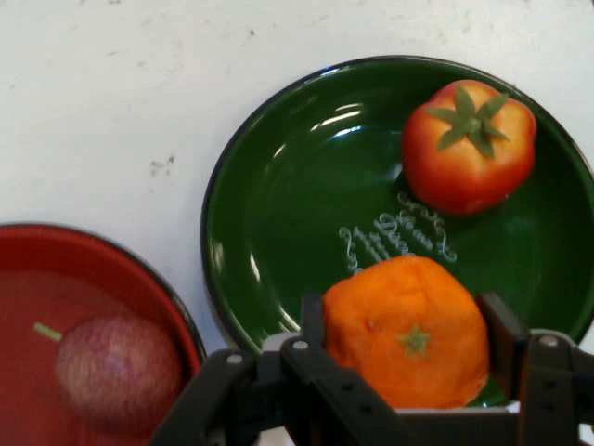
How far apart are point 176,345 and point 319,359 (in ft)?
0.635

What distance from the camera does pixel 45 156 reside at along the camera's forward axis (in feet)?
1.278

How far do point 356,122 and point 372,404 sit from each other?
0.950 feet

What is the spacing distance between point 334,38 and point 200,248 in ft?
0.615

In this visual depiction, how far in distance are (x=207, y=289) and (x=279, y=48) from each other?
0.190 metres

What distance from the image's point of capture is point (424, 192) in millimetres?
320

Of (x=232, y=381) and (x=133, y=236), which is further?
(x=133, y=236)

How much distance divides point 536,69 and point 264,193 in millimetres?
203

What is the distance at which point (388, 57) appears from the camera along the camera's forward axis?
0.357 meters

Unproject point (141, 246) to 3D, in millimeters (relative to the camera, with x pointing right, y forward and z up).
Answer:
(-99, 358, -15)

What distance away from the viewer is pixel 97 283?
0.340m

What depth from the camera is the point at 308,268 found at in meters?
0.342

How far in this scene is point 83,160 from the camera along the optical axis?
385mm

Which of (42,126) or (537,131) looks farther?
(42,126)

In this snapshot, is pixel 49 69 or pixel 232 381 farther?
pixel 49 69

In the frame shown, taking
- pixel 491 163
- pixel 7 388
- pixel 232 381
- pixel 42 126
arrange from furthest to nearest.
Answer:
1. pixel 42 126
2. pixel 7 388
3. pixel 491 163
4. pixel 232 381

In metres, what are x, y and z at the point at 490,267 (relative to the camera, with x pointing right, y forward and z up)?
(0.114, 0.334, -0.026)

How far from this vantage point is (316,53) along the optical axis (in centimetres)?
40.2

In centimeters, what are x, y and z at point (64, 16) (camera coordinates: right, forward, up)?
(-17.9, 43.5, 15.8)

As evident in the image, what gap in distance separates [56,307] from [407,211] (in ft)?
0.731

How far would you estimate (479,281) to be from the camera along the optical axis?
13.03 inches

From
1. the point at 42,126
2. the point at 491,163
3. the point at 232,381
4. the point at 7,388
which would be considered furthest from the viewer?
the point at 42,126

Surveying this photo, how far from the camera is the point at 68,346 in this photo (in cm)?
28.0
